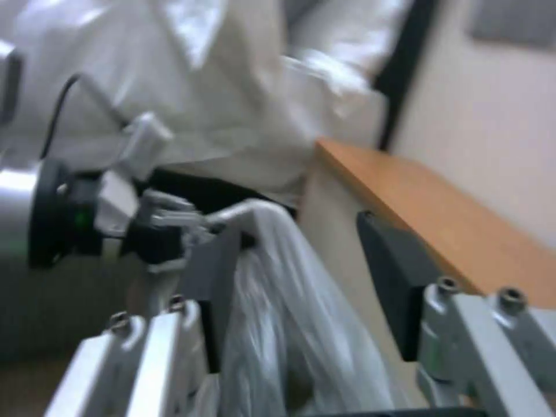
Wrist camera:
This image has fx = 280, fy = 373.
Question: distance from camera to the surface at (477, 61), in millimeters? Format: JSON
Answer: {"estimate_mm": 605}

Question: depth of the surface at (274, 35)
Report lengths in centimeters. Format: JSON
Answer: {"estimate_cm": 47}

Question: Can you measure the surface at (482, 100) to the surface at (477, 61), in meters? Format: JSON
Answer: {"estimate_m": 0.07}

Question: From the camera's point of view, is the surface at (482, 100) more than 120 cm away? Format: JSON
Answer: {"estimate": false}

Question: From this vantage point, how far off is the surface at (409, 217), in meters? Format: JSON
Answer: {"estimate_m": 0.37}

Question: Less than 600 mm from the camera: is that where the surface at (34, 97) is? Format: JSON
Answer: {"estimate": true}

